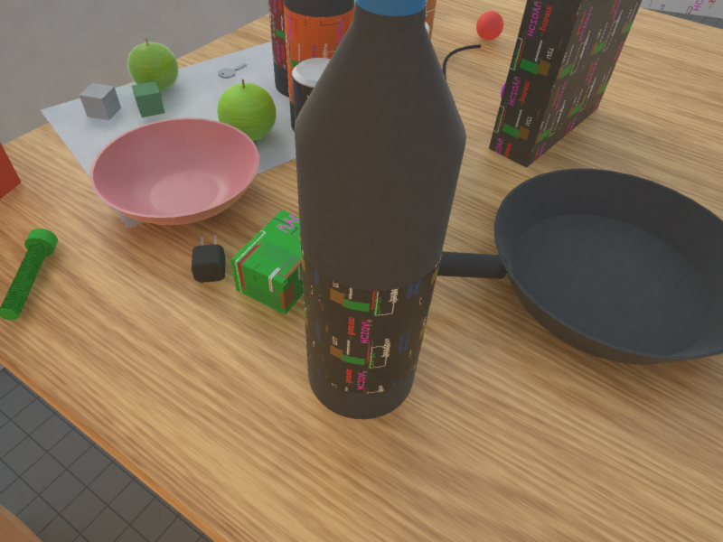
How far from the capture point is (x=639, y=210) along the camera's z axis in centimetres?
57.5

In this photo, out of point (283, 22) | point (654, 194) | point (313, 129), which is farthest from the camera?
point (283, 22)

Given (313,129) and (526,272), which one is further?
(526,272)

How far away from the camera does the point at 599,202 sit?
585mm

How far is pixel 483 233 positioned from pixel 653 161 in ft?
0.89

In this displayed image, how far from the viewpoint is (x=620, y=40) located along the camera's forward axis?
0.66 metres

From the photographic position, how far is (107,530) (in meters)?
0.95

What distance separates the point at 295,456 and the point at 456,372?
0.15 metres

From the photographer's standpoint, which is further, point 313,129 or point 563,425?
point 563,425

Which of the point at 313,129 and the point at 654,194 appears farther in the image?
the point at 654,194

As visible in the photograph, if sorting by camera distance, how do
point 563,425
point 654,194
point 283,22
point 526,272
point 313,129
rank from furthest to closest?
point 283,22 → point 654,194 → point 526,272 → point 563,425 → point 313,129

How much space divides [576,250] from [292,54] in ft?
1.21

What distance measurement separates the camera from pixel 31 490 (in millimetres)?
993

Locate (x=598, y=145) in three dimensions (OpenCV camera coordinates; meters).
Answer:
(0.301, -0.159, 0.686)

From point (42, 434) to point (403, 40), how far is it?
113.8 centimetres

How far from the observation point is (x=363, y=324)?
0.33 m

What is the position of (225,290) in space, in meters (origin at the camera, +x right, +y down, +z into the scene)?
(-0.126, 0.018, 0.501)

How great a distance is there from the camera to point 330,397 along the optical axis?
410 mm

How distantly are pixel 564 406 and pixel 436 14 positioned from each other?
0.74 metres

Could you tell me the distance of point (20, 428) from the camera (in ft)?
3.52

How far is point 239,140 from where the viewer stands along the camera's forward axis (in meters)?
0.60

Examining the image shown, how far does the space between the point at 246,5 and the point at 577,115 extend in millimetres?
918

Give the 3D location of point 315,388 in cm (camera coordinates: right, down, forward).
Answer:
(-3.6, 9.2, 42.2)
